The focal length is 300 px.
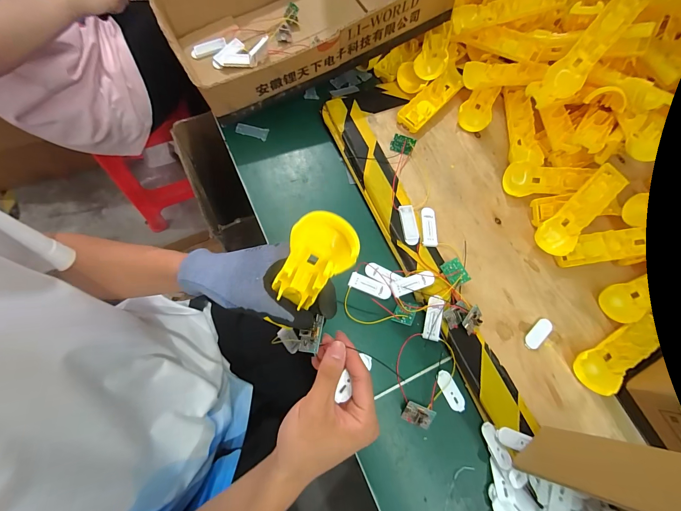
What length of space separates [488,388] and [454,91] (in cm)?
45.1

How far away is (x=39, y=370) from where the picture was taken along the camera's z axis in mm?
213

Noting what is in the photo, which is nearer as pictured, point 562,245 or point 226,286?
point 226,286

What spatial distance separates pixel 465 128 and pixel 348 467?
3.237 feet

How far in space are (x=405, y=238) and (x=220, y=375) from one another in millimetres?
312

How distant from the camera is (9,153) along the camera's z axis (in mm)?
1034

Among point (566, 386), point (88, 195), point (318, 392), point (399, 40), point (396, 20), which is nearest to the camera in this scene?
point (318, 392)

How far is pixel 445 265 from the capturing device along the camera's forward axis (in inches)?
16.15

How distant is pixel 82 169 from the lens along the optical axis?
1.145 meters

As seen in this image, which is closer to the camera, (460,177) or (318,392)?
(318,392)

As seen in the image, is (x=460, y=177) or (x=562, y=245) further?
(x=460, y=177)

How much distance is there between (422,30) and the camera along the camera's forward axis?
1.578 feet

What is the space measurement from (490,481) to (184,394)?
14.67 inches

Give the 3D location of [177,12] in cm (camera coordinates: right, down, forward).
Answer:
(-26.1, -38.9, 48.2)

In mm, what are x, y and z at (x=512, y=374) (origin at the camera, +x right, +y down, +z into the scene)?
(216, 150, 379)

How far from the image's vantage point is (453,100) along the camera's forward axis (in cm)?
50.8

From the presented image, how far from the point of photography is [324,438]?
0.248 metres

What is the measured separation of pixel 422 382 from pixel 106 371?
0.336 meters

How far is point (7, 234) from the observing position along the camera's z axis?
263mm

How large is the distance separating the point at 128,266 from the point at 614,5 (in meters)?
0.725

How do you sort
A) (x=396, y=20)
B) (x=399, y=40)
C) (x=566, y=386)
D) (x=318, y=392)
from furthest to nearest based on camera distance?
(x=399, y=40)
(x=396, y=20)
(x=566, y=386)
(x=318, y=392)

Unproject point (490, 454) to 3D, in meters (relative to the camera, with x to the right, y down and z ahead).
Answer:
(0.178, 0.236, 0.357)

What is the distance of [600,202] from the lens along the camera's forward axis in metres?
0.433
